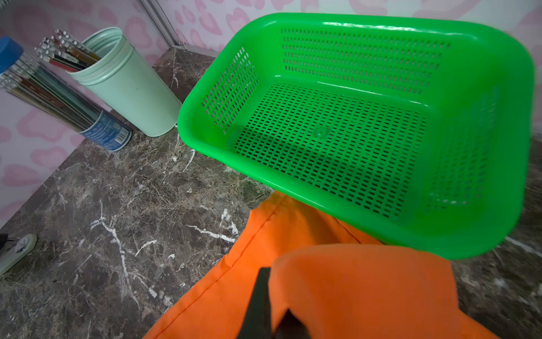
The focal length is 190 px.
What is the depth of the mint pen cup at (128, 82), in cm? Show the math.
True size ≈ 9.9 cm
Opposite edges: (110, 107), (145, 62)
Apparent size = sqrt((145 - 110)^2 + (107 - 62)^2) = 57 px
Depth = focal length * true size / apparent size = 190 * 9.9 / 57 = 33.0 cm
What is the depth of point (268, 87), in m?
0.390
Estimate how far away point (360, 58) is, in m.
0.297
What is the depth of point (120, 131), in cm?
41.7
